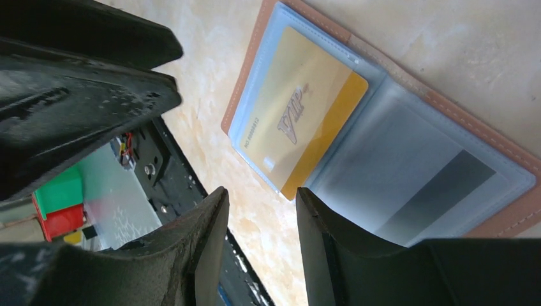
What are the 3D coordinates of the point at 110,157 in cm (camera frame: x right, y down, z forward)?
(-24.7, 0.4, 42.3)

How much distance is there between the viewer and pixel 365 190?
0.14 m

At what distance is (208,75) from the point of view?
0.694ft

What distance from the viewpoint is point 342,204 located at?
0.509 feet

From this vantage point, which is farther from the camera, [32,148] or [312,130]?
[312,130]

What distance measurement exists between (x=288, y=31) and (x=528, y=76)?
10.1 centimetres

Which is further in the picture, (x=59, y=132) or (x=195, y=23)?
(x=195, y=23)

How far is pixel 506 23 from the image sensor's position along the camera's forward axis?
0.09 m

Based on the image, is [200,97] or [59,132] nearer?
[59,132]

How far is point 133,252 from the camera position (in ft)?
0.21

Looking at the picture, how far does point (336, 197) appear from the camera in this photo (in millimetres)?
156

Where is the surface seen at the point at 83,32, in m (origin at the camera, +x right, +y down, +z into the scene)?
(-0.072, -0.047, 0.105)

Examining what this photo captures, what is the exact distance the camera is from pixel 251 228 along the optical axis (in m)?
0.23

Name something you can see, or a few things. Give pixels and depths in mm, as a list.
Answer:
- gold credit card [300,115]: 151 mm

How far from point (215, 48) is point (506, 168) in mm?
180

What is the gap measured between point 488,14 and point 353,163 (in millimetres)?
80

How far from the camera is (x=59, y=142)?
0.10 metres

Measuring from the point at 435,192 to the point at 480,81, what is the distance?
48 mm
